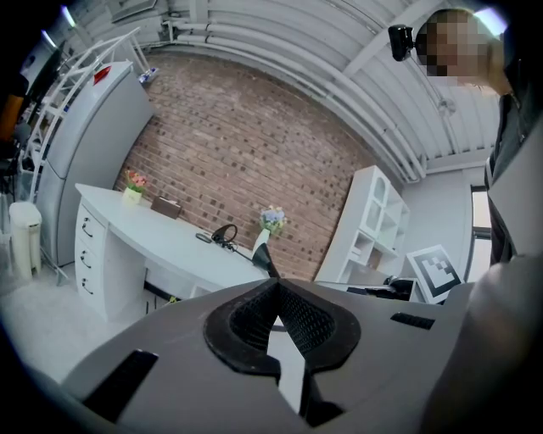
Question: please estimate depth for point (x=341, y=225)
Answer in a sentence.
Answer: That's 112.5 centimetres.

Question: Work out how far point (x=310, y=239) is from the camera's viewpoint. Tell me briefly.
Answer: 117.4 centimetres.

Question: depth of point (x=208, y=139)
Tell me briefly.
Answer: Close to 89.9 centimetres.

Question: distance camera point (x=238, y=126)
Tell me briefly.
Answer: Roughly 95.8 centimetres.

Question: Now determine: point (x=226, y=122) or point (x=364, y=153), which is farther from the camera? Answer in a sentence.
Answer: Point (x=364, y=153) is the more distant one.

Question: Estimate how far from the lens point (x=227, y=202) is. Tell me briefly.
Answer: Depth: 97.2 centimetres.

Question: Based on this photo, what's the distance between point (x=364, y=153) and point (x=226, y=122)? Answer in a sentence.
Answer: It comes to 161.9 centimetres.

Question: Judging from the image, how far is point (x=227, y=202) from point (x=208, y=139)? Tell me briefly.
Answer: Straight line: 56.2 centimetres.

